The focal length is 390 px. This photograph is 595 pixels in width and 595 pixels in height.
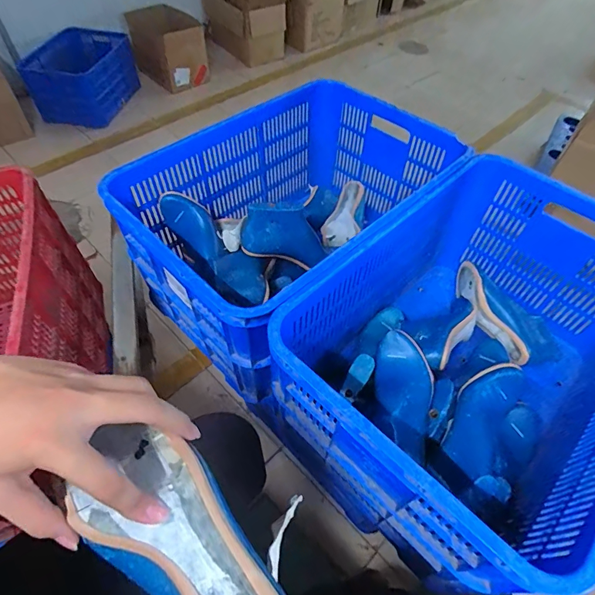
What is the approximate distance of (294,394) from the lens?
546mm

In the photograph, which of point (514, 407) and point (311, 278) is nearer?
point (311, 278)

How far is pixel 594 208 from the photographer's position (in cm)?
70.4

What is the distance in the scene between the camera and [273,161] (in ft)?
3.224

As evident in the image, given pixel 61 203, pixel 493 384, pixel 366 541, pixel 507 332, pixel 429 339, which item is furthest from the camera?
pixel 61 203

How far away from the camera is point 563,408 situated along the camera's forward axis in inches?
28.71

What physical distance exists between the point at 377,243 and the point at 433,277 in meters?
0.417

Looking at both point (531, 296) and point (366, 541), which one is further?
point (366, 541)

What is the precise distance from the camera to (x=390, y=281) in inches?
31.06

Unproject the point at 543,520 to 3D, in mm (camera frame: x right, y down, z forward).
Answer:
(308, 280, 493)

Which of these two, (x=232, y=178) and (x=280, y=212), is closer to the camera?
(x=280, y=212)

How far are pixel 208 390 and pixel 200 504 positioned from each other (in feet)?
4.064

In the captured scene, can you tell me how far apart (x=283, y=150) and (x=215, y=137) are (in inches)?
8.84

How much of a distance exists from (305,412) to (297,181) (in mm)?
700

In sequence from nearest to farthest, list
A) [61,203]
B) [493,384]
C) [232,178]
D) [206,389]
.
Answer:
[493,384]
[232,178]
[206,389]
[61,203]

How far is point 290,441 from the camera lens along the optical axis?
1342 millimetres

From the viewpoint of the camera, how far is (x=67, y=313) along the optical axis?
803 millimetres

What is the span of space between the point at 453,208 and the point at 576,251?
39.1cm

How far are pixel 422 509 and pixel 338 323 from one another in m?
0.321

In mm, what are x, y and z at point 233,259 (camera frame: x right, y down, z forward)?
(-123, -74, 754)

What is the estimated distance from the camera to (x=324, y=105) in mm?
958

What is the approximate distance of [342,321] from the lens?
718 mm

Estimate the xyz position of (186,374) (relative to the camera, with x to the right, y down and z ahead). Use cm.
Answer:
(-44.2, 30.7, 156.5)
